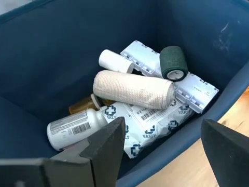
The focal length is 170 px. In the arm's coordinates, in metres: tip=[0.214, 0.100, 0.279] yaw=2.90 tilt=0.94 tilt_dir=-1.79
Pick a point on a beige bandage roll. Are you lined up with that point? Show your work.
Beige bandage roll: at (133, 89)
Where the gripper would land if it went straight down: (156, 181)
Gap right in the picture: about -0.042 m
Gap up in the picture: about 0.135 m
Picture right, in the arm's axes = (cos(yaw), sin(yaw)) = (cos(2.90), sin(2.90)) = (-0.971, 0.239)
Picture up, in the arm's axes = (-sin(yaw), cos(yaw)) = (-0.239, -0.971)
Move = gap right * picture right + gap up * picture up = -0.042 * (-0.971, 0.239) + 0.135 * (-0.239, -0.971) = (0.009, -0.141) m
Target = tip + move = (0.214, 0.100) + (0.009, -0.141) = (0.223, -0.041) m
Length of the move = sqrt(0.009^2 + (-0.141)^2) = 0.141 m
Lined up (within 0.02 m)? 0.141 >= 0.02, so no
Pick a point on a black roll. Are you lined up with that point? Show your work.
Black roll: at (173, 62)
Where the gripper would land if it went straight down: (156, 181)
Gap right in the picture: about 0.033 m
Gap up in the picture: about 0.175 m
Picture right, in the arm's axes = (cos(yaw), sin(yaw)) = (cos(2.90), sin(2.90)) = (-0.971, 0.239)
Picture up, in the arm's axes = (-sin(yaw), cos(yaw)) = (-0.239, -0.971)
Move = gap right * picture right + gap up * picture up = 0.033 * (-0.971, 0.239) + 0.175 * (-0.239, -0.971) = (-0.074, -0.162) m
Target = tip + move = (0.214, 0.100) + (-0.074, -0.162) = (0.140, -0.062) m
Length of the move = sqrt((-0.074)^2 + (-0.162)^2) = 0.178 m
Lined up (within 0.02 m)? 0.178 >= 0.02, so no
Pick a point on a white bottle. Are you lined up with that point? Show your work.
White bottle: at (76, 127)
Where the gripper would land if it went straight down: (156, 181)
Gap right in the picture: about -0.168 m
Gap up in the picture: about 0.093 m
Picture right, in the arm's axes = (cos(yaw), sin(yaw)) = (cos(2.90), sin(2.90)) = (-0.971, 0.239)
Picture up, in the arm's axes = (-sin(yaw), cos(yaw)) = (-0.239, -0.971)
Move = gap right * picture right + gap up * picture up = -0.168 * (-0.971, 0.239) + 0.093 * (-0.239, -0.971) = (0.141, -0.130) m
Target = tip + move = (0.214, 0.100) + (0.141, -0.130) = (0.355, -0.030) m
Length of the move = sqrt(0.141^2 + (-0.130)^2) = 0.192 m
Lined up (within 0.02 m)? 0.192 >= 0.02, so no
